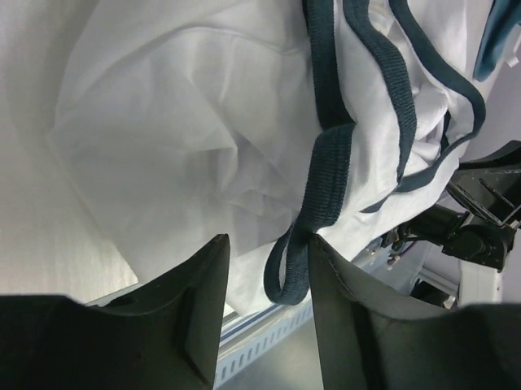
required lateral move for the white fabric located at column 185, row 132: left
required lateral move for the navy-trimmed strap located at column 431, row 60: right
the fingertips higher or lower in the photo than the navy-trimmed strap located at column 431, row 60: lower
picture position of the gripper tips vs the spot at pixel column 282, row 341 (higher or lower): higher
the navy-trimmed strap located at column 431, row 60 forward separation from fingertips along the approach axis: 0.18 m
